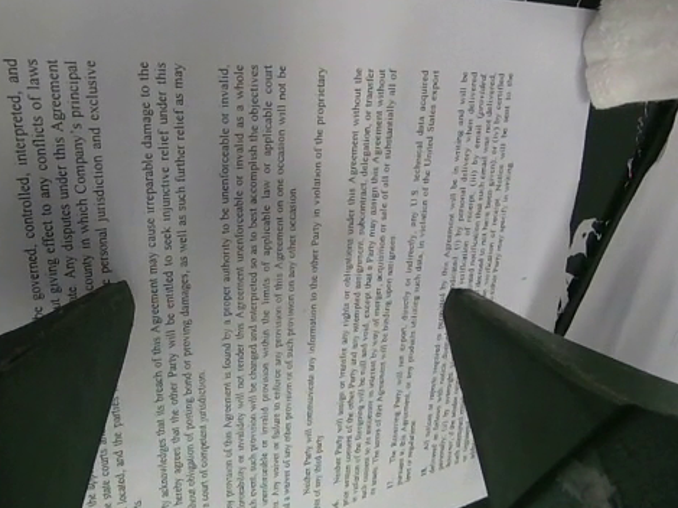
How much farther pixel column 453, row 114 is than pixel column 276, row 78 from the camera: 4 cm.
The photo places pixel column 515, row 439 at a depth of 11 cm.
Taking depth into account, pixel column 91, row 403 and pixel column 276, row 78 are 10 cm apart.
